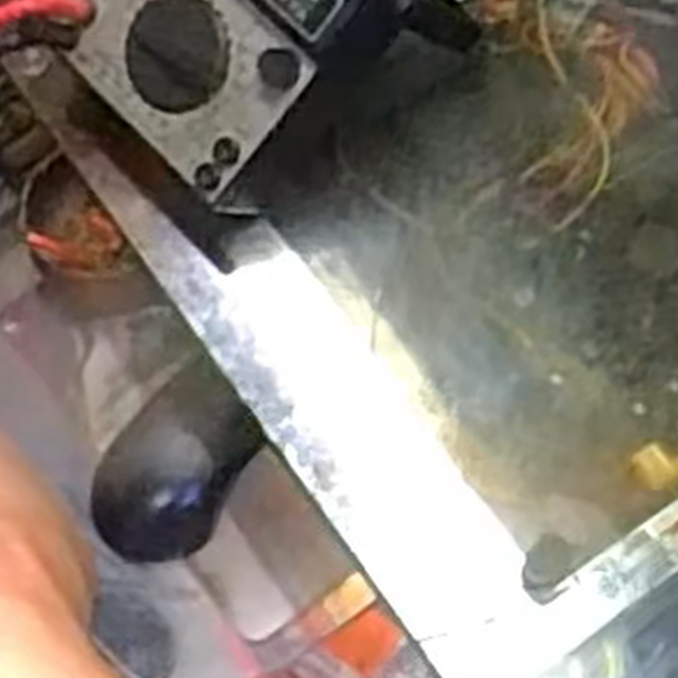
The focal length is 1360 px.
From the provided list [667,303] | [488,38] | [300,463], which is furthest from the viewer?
[488,38]

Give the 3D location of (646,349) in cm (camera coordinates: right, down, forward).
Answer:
(15.2, 0.5, 66.5)

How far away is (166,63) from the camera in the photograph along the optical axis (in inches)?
22.53

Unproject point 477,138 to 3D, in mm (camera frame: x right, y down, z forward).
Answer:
(73, -106, 728)

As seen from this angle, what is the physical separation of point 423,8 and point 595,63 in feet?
0.506

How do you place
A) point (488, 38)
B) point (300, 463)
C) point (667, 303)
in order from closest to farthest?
point (300, 463) → point (667, 303) → point (488, 38)

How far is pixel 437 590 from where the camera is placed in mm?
537

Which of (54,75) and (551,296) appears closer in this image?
(54,75)

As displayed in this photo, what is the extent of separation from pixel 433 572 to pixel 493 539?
2.9 centimetres

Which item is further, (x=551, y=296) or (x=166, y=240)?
(x=551, y=296)

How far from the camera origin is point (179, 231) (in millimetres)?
595

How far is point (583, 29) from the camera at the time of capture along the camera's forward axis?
697mm

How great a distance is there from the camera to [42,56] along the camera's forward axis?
0.590 m

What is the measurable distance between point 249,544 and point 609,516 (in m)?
0.194

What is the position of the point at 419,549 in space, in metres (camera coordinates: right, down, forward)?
(0.032, 0.085, 0.546)

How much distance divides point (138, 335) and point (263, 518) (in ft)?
0.408

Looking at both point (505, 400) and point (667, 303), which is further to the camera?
point (667, 303)

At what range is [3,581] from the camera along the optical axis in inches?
8.25

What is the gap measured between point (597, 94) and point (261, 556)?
28.5 cm

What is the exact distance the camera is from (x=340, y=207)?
24.69 inches

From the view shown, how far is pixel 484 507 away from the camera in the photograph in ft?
1.819

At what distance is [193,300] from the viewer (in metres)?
0.585
